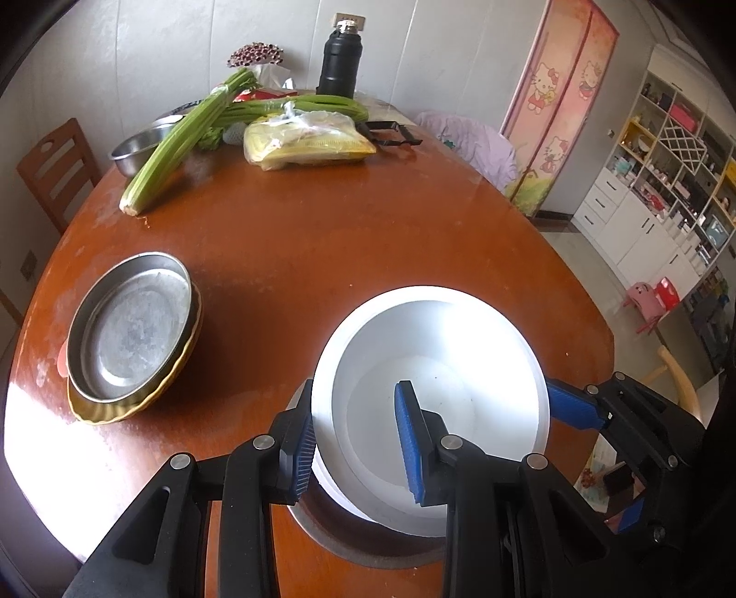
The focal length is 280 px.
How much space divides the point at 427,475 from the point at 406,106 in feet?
4.719

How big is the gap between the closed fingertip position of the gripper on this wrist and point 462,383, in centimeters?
6.2

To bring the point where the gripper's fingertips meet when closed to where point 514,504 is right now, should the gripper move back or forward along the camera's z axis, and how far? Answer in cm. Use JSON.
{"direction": "back", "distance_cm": 6.8}

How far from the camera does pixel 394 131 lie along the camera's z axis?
0.599 metres

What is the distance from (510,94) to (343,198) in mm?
1561

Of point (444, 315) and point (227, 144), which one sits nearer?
point (444, 315)

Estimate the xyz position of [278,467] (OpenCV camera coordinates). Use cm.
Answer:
(-2.5, 4.4, 7.1)

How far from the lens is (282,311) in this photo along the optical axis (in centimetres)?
24.9

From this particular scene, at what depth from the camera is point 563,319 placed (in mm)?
313

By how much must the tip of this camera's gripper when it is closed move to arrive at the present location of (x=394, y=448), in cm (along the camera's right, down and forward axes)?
(1.6, 3.3, 0.2)

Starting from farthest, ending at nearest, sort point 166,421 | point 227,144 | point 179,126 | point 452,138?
point 452,138 → point 227,144 → point 179,126 → point 166,421

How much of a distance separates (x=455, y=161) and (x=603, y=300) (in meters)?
2.124

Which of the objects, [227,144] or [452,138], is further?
[452,138]

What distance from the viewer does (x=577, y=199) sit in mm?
2136

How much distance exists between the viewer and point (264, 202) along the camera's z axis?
0.344 meters

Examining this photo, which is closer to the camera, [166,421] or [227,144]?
[166,421]

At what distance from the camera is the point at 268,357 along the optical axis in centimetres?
22.0

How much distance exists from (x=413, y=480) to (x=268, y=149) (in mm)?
436

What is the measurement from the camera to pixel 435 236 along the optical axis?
35.9cm

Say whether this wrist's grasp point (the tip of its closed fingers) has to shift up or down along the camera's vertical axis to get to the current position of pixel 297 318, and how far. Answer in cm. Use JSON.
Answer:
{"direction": "up", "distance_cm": 3.2}

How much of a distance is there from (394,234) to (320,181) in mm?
158

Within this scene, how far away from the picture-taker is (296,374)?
217 millimetres

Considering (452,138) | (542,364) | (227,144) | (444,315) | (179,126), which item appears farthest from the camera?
(452,138)

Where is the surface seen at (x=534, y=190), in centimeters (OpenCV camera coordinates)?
(137.5, -100.3, 182.2)

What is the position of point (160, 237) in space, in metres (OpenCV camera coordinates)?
(-0.254, -0.097, 0.280)

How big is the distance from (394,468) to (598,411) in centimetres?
10.6

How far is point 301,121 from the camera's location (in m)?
0.398
